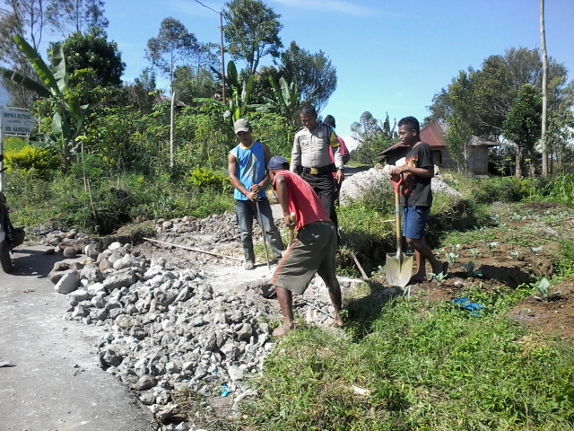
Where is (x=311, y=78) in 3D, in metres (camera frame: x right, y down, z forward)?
(1.87, -10.35, 37.88)

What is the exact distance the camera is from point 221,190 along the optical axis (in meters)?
11.5

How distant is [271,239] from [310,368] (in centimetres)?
286

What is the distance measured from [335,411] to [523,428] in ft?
3.87

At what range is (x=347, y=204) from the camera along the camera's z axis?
972 centimetres

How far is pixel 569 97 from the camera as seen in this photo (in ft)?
90.4

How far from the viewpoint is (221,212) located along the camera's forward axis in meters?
9.60

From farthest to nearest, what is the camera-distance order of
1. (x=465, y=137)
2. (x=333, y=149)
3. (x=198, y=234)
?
(x=465, y=137) > (x=198, y=234) > (x=333, y=149)

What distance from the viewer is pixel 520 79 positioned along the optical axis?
3722 cm

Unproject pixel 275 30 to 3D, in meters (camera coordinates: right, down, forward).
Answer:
(-0.77, -12.78, 34.53)

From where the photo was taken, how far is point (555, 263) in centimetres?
678

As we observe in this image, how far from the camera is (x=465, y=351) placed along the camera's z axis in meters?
4.00

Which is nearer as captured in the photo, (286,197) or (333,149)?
(286,197)

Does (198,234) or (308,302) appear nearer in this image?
(308,302)

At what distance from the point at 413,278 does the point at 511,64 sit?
37067 mm

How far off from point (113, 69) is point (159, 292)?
83.7 feet

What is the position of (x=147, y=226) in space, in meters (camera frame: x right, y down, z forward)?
(-2.29, 0.18, 8.20)

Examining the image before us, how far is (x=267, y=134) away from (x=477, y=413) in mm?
12932

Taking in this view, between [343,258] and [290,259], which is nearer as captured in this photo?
[290,259]

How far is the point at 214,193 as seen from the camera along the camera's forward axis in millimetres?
11211

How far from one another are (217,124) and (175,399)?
12.3m

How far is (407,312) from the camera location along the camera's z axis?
484 centimetres

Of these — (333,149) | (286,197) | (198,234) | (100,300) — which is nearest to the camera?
(286,197)
